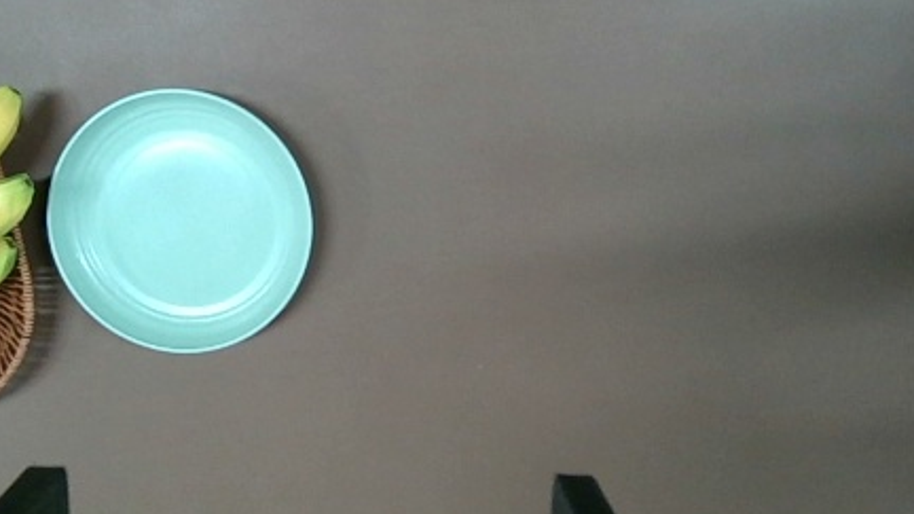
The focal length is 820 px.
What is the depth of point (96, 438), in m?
0.666
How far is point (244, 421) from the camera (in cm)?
65.6
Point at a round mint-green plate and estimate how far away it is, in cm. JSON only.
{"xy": [178, 216], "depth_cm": 62.4}
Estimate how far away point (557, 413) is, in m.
0.642
